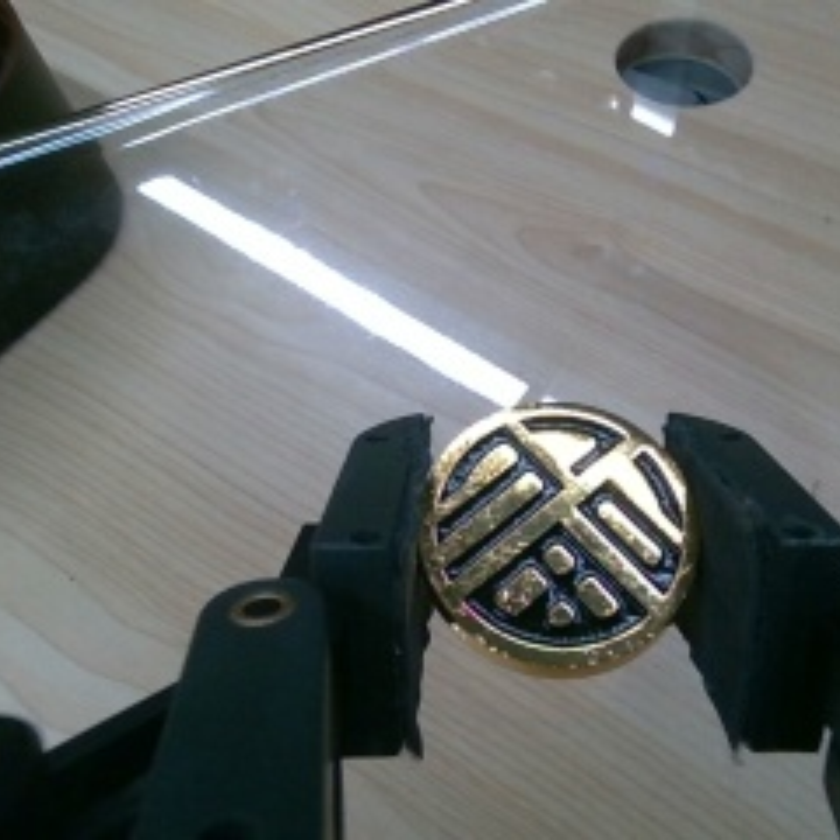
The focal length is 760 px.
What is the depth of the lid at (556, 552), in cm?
9.0
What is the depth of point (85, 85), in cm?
29.2
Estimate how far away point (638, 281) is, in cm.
23.3
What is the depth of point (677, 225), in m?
0.242
